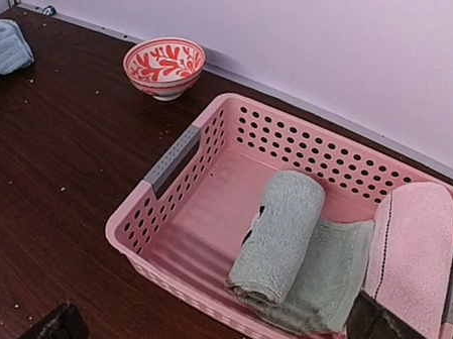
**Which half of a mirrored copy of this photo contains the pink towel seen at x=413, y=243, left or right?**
left

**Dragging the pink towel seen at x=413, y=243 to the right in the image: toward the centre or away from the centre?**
away from the centre

